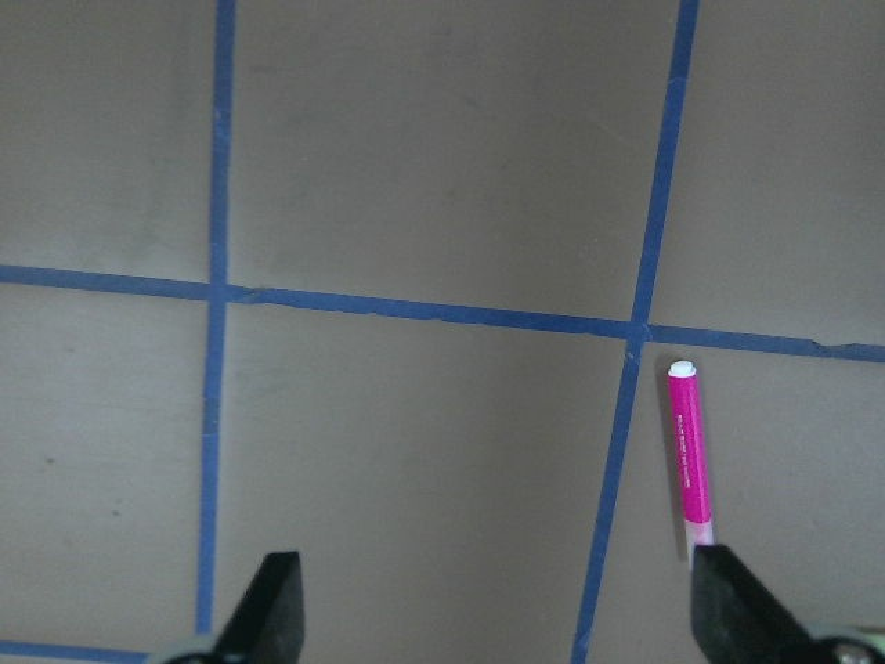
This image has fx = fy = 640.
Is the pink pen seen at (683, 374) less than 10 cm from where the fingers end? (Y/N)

N

